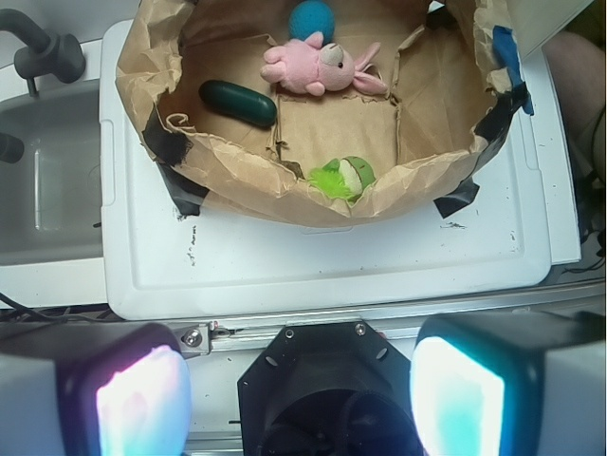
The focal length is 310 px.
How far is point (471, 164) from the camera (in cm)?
16.7
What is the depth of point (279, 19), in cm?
28.3
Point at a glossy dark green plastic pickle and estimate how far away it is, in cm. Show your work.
Pixel: (238, 104)
Endpoints: (232, 118), (243, 86)
Size in the image = √((243 − 232)² + (118 − 86)²) = 34 px
True size ≈ 2.8 cm
Depth = focal length × true size / size in the image = 310 × 2.8 / 34 = 25.5 cm
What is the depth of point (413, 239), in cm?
27.9
